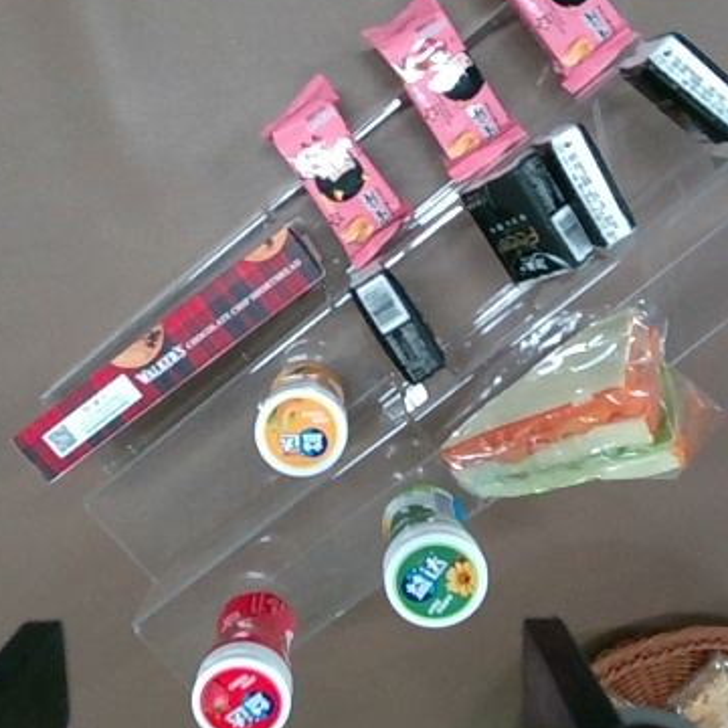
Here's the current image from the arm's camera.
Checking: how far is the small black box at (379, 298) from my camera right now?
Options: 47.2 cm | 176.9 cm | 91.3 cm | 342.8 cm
47.2 cm
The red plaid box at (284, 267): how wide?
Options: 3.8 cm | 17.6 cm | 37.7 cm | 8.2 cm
3.8 cm
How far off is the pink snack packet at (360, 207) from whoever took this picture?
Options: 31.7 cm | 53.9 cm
53.9 cm
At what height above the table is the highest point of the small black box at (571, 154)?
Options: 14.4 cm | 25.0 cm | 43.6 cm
14.4 cm
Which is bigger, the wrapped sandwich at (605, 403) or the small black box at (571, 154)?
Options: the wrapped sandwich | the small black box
the wrapped sandwich
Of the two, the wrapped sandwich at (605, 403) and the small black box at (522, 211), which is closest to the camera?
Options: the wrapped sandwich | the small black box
the wrapped sandwich
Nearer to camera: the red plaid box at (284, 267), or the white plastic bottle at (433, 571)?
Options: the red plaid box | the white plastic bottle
the white plastic bottle
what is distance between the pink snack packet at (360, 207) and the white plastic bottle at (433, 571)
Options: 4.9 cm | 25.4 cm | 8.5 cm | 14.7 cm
25.4 cm
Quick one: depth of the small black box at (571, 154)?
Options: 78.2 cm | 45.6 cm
45.6 cm
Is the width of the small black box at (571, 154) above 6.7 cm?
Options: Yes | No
No
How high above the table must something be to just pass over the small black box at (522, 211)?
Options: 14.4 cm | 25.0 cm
14.4 cm
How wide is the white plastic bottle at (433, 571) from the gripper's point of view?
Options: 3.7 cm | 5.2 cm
5.2 cm
